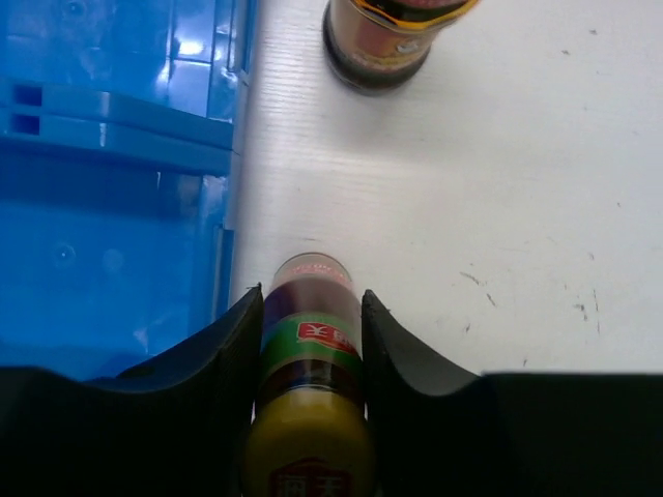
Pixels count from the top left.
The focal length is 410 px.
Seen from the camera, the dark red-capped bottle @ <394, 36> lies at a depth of 17.3 cm.
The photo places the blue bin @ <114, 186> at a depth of 26.0 cm.
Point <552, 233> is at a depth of 28.2 cm.
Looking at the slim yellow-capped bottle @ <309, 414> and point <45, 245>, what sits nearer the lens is the slim yellow-capped bottle @ <309, 414>.
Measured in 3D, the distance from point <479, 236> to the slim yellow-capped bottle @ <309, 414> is 22.2 cm.
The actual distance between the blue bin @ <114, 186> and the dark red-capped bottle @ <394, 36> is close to 19.5 cm.
